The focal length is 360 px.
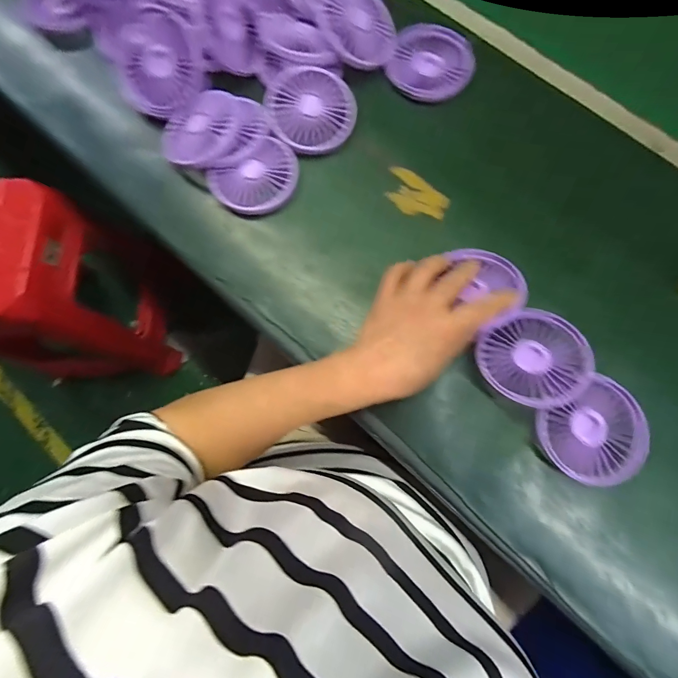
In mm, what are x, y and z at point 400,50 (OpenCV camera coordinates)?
(67, -313, 396)

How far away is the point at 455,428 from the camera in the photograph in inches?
12.92

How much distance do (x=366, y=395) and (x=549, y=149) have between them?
51.4 cm

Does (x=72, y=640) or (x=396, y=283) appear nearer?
(x=72, y=640)

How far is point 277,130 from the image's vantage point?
1.233ft

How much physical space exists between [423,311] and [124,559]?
0.799ft

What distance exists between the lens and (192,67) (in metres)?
0.372

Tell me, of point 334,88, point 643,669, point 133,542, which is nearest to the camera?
point 133,542

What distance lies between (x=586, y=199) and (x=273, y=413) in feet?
1.750

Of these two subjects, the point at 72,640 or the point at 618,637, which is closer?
the point at 72,640

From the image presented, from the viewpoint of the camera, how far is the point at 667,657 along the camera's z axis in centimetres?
28.2

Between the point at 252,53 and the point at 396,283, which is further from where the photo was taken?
the point at 252,53

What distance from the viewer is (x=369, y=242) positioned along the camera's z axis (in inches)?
15.76

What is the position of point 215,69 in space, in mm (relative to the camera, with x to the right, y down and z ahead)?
(-130, -284, 383)

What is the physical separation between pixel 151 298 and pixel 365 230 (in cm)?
78.8

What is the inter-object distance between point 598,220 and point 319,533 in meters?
0.553

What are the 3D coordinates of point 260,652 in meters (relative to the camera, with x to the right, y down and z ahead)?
(-0.032, 0.128, 0.148)

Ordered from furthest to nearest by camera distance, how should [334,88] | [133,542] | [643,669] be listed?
[334,88], [643,669], [133,542]

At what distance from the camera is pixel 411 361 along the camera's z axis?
0.286 metres

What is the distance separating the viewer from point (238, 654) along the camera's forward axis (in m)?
0.145

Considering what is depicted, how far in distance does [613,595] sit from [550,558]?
0.051 meters

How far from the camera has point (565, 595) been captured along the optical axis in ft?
0.978

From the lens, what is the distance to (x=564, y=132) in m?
0.528
